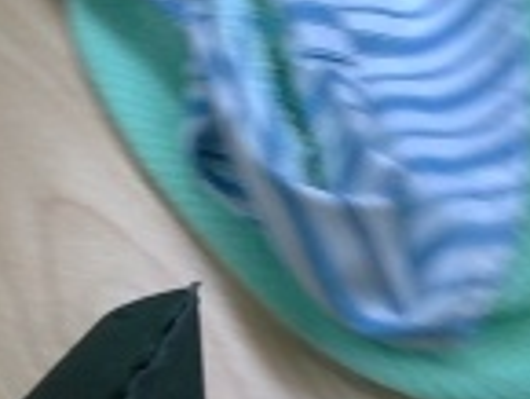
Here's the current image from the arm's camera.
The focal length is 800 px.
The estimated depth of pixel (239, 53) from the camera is 14.7 cm.
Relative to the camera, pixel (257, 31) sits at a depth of 15.1 cm.
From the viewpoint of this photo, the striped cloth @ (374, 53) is 15.2 cm away.
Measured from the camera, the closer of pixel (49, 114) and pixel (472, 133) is pixel (472, 133).
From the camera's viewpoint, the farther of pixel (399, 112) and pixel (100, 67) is pixel (100, 67).
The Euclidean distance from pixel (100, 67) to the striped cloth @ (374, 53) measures 5.5 cm.
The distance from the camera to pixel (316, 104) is 14.1 cm.
